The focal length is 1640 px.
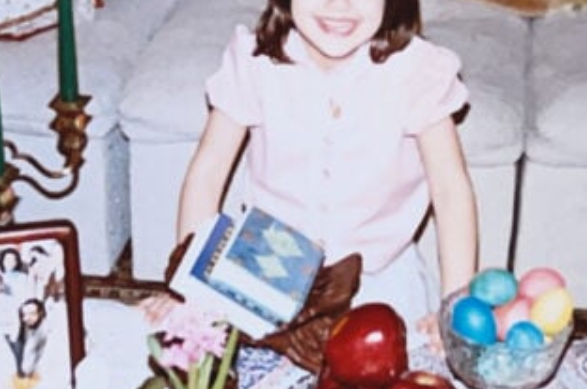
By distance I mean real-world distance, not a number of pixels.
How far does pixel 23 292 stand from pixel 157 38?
1467 mm

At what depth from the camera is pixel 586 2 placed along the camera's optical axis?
3514 millimetres

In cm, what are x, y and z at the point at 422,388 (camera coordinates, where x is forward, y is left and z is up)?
(180, -14, -21)

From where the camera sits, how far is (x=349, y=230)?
8.14ft

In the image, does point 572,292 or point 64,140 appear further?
point 572,292

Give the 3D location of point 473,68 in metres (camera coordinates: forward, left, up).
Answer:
(3.24, -0.36, 0.25)

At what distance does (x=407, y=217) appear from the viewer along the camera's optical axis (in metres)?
2.52

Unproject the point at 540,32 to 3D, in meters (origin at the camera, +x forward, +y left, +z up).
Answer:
(3.45, -0.52, 0.34)

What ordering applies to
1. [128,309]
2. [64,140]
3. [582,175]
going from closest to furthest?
[64,140] < [128,309] < [582,175]

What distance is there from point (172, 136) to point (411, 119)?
871mm

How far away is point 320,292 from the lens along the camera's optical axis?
206 centimetres

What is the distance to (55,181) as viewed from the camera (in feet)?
10.6

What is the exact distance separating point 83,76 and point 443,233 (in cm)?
108

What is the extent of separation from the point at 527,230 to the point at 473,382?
1.26 m

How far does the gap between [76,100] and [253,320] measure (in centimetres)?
36

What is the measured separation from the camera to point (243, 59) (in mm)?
2443

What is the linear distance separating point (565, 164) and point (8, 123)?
1082 mm

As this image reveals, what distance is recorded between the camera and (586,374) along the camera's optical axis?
6.87ft

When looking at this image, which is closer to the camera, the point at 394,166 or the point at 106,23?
the point at 394,166

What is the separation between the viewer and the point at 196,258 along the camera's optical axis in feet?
6.48

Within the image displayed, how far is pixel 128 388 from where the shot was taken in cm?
204

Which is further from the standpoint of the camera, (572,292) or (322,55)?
(572,292)

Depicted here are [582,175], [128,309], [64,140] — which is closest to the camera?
[64,140]
